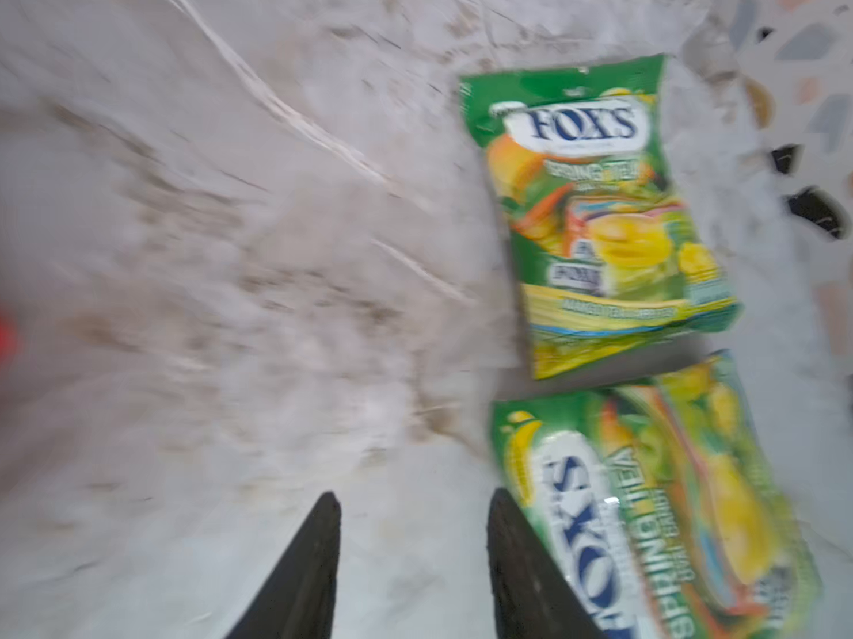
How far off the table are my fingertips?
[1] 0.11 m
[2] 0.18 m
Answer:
[1] 0.11 m
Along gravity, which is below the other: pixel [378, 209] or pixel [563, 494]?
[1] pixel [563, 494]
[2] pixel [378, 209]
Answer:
[2] pixel [378, 209]
